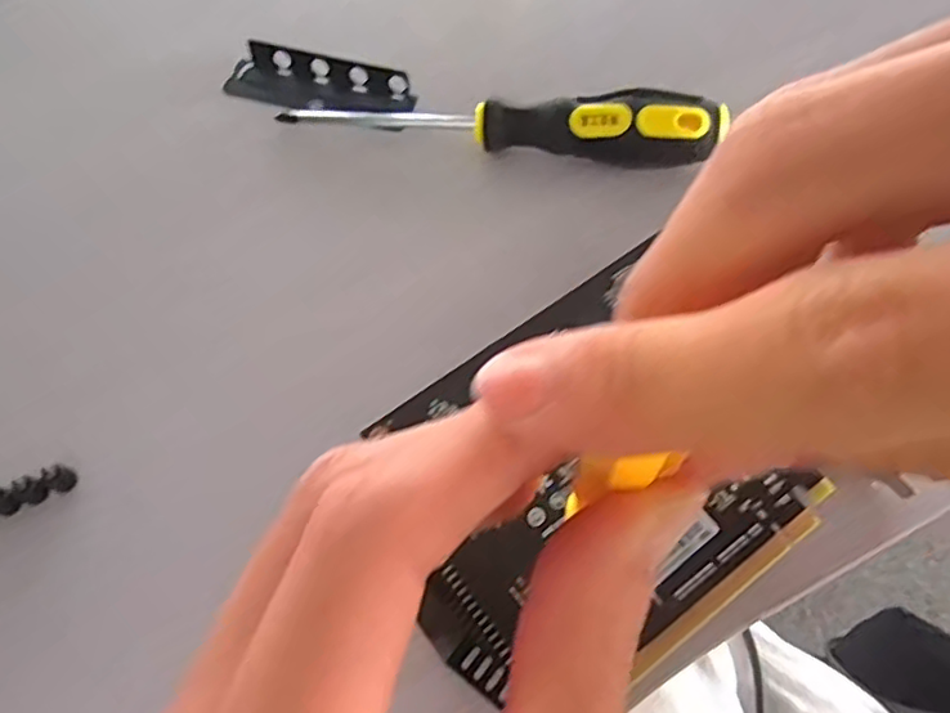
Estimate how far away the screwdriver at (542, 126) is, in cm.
31.9
